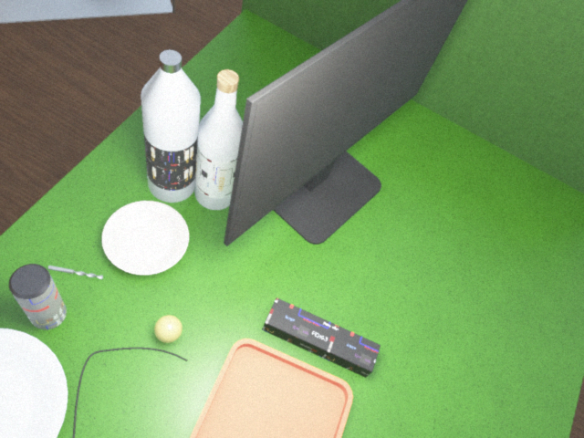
> Say how much deeper the plate at column 145, row 237 sits than the can at column 37, row 296. Roughly is fine. Reply in plain English.
Roughly 0.21 meters farther from the camera.
> What's nearer the camera in this picture, point column 571, row 196 or the ball at column 168, row 328? Reply in plain English.
The ball at column 168, row 328, I think.
> Straight-line distance, the ball at column 168, row 328 to the plate at column 145, row 237? Roughly is fine. Reply in plain English.
roughly 0.19 meters
> Measure the straight-line distance from the monitor at column 331, row 121 to the can at column 37, row 296. Roughly is fine. Reply in plain English.
Around 0.48 meters, point to point.
> How far from the camera would you say the monitor at column 331, row 121 is? Roughly is fine. Reply in plain English.
Around 0.81 meters.
> distance camera point column 181, row 259
Roughly is fine. Reply in plain English.
Around 0.93 meters.
> Verify: point column 409, row 352 has smaller depth from the camera than point column 241, row 192. Write 1 for yes and 0 for no.
0
> What depth does the camera see point column 209, row 93 at? Roughly is fine. Reply in plain English.
Estimated at 1.13 meters.
